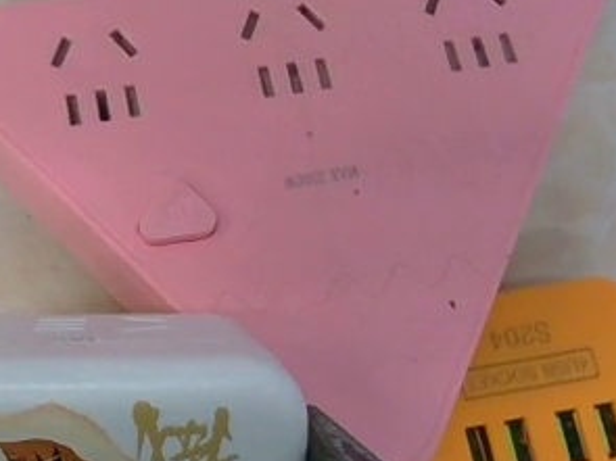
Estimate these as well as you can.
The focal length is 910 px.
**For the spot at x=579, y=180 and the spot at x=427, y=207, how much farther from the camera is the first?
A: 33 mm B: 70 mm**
B

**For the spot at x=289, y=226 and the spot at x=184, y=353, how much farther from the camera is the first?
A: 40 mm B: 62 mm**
B

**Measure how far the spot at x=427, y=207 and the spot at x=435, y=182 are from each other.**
6 mm.

